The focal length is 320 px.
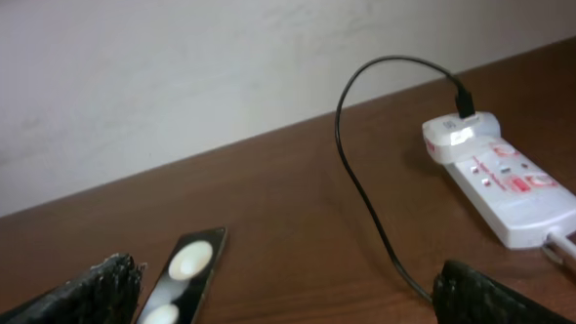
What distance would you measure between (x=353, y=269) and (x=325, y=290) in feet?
0.107

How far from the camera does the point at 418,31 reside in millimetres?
545

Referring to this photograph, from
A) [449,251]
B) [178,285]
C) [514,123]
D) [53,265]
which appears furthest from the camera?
[53,265]

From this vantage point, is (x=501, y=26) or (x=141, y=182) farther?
(x=141, y=182)

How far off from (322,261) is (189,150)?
0.430 metres

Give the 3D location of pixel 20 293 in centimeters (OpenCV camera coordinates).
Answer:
(-37.7, 18.5, 44.8)

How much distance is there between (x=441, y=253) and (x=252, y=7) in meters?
0.463

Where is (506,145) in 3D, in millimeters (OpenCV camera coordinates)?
(232, -17, 332)

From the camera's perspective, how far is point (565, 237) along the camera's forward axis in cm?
25.3

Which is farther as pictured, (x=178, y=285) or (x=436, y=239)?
(x=178, y=285)

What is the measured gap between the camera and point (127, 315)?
0.091 metres

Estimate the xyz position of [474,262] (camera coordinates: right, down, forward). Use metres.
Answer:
(0.156, 0.083, 0.262)

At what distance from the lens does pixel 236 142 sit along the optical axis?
0.641 meters

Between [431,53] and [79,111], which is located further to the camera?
[79,111]

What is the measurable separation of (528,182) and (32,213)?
0.881 meters

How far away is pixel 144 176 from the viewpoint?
65.7cm

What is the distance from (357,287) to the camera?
0.280 m

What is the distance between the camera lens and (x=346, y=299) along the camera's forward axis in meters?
0.275

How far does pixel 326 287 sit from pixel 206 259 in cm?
15.1

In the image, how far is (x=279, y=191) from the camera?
44.7cm

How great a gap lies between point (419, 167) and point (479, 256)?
14.5 centimetres

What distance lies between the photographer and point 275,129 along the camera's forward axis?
633 millimetres

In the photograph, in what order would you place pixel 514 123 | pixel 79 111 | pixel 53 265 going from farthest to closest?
pixel 79 111, pixel 53 265, pixel 514 123
